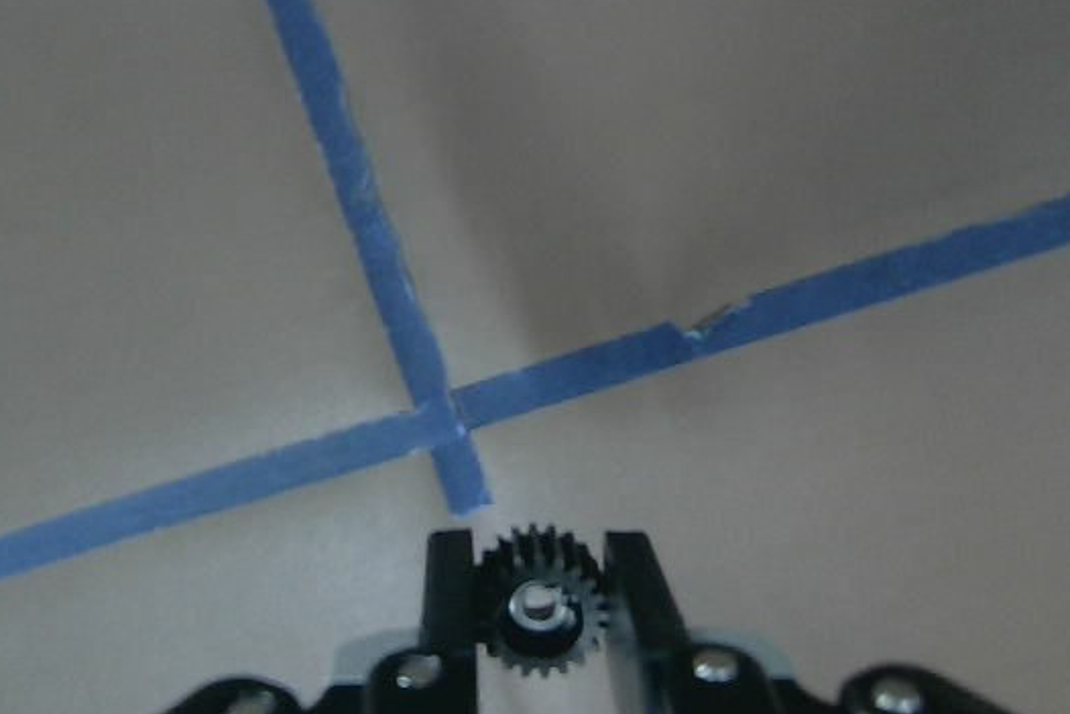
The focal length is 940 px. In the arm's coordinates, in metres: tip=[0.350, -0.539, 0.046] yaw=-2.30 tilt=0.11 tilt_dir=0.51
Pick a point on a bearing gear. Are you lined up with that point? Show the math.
Bearing gear: pixel (536, 619)
Spot straight below the gripper: (539, 597)
Gap right in the image ~ 0.000 m
Gap up in the image ~ 0.000 m
Image right, in the arm's axes = (cos(yaw), sin(yaw)) = (cos(-2.30), sin(-2.30)) = (-0.666, -0.746)
Image up, in the arm's axes = (-sin(yaw), cos(yaw)) = (0.746, -0.666)
Move = gap right * image right + gap up * image up = 0.000 * (-0.666, -0.746) + 0.000 * (0.746, -0.666) = (0.000, 0.000) m
New position = tip + move = (0.350, -0.539) + (0.000, 0.000) = (0.350, -0.539) m
Length of the move = sqrt(0.000**2 + 0.000**2) = 0.000 m
Lined up (within 0.02 m)? 0.000 < 0.02, so yes
